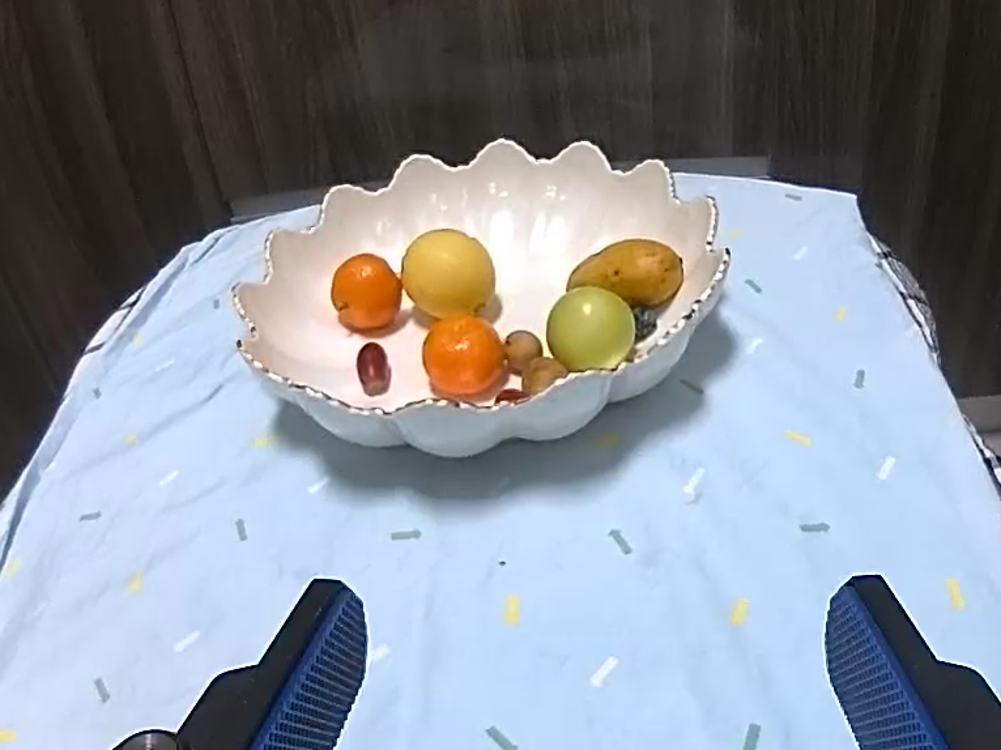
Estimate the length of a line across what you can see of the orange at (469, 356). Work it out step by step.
Actual span: about 4.4 cm
Edges: (423, 366), (503, 349)
Apparent span = sqrt((503 - 423)^2 + (366 - 349)^2) = 82 px
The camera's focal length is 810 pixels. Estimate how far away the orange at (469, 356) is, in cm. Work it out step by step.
Distance from the camera = focal length * actual span / apparent span = 810 * 4.4 / 82 = 43.5 cm
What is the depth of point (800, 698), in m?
0.288
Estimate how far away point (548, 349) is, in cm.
47.4
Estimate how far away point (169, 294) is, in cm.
56.2
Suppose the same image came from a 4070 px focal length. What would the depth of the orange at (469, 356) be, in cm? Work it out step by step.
Distance from the camera = focal length * actual span / apparent span = 4070 * 4.4 / 82 = 218.4 cm
